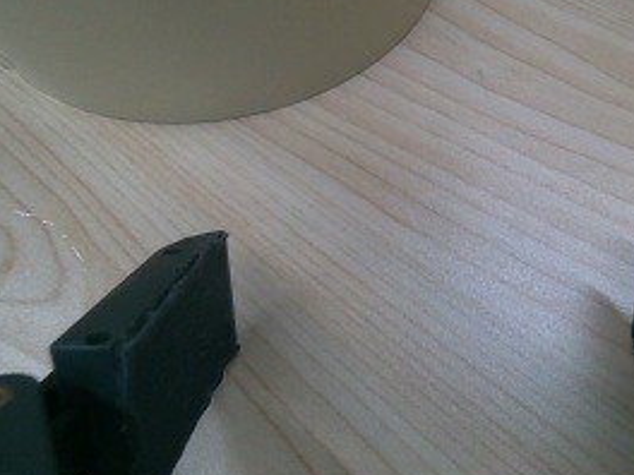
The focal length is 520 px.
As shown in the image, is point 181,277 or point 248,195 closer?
point 181,277

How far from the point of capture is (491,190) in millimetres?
114

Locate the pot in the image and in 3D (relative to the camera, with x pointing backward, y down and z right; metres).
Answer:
(181, 15), at (-0.101, -0.042, -0.025)

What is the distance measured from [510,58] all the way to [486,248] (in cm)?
5.6

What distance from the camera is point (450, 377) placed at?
9.7cm

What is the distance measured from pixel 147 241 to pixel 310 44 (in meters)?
0.06

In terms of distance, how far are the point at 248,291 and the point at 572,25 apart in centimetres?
11.1

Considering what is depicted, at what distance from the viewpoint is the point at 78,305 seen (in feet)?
0.37

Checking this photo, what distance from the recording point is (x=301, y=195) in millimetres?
119

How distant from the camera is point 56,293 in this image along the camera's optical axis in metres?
0.12

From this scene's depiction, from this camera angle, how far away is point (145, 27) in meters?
0.10

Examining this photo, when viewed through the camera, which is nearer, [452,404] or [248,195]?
[452,404]

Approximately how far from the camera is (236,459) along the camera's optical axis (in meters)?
0.10

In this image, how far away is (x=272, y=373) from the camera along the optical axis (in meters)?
0.10

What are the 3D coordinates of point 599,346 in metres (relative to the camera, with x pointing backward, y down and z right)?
(-0.095, 0.021, 0.055)

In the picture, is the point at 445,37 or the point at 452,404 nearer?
the point at 452,404

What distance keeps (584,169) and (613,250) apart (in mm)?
21

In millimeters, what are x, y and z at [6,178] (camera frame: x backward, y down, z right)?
(-131, -14, -71)
